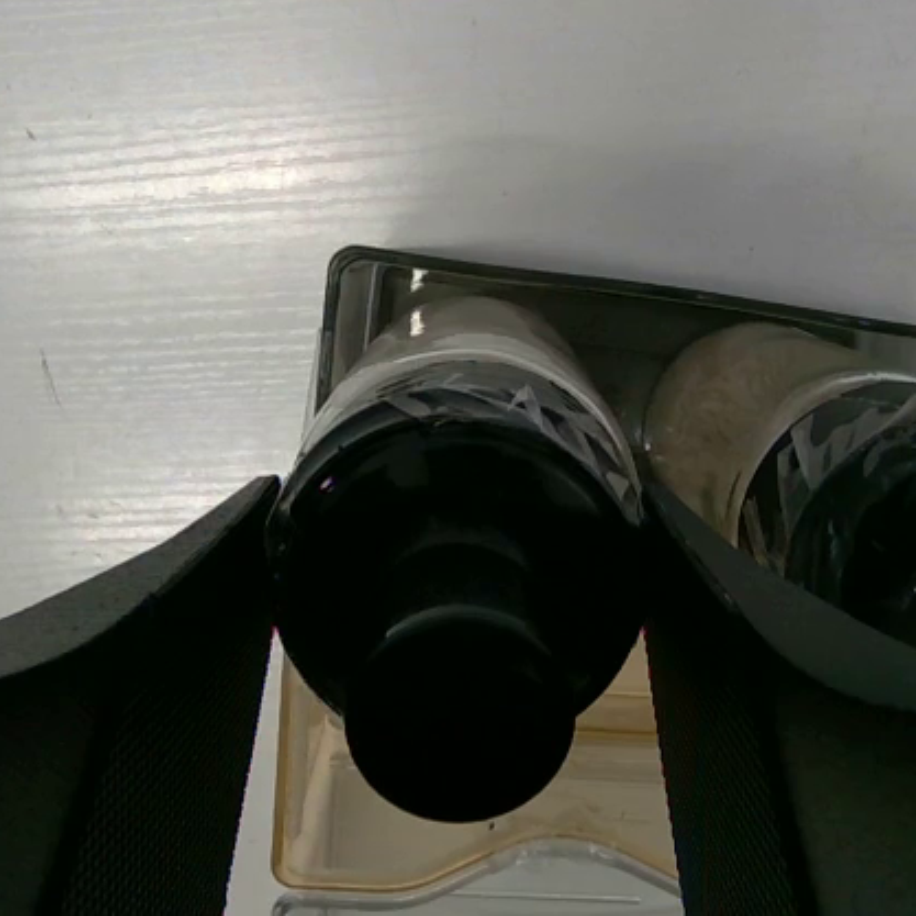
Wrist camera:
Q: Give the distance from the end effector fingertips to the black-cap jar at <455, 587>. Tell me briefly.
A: Straight-line range from the fingertips to the black-cap jar at <455, 587>: 1.8 inches.
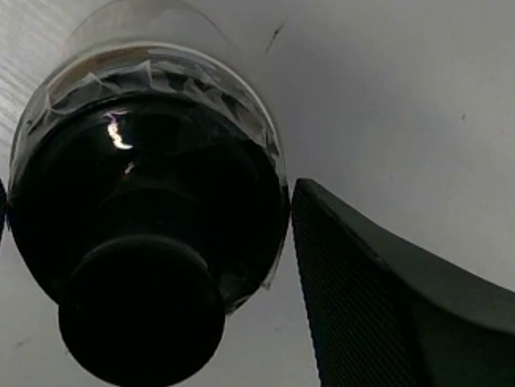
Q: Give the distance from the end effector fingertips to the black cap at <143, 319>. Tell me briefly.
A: Straight-line range from the fingertips to the black cap at <143, 319>: 2.2 inches.
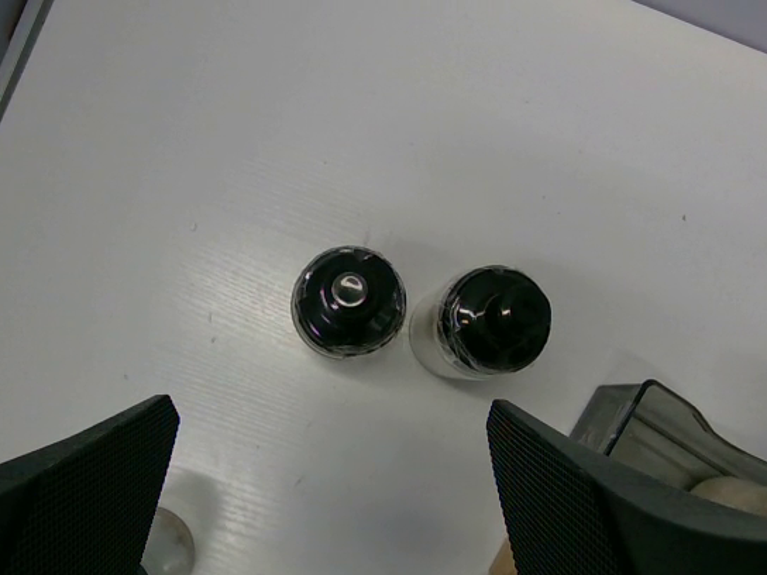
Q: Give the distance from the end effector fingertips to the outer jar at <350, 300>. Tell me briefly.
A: Straight-line range from the fingertips to the outer jar at <350, 300>: 4.7 inches.
